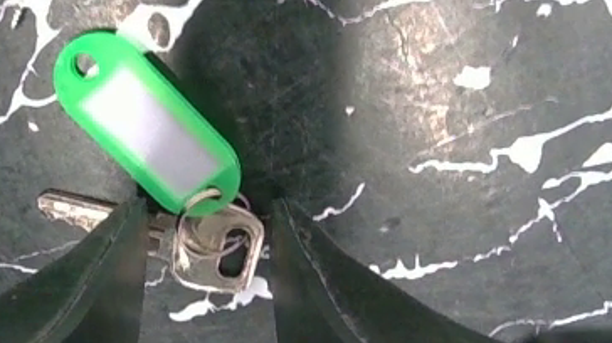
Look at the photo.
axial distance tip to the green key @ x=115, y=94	15 mm.
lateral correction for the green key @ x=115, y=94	Left.
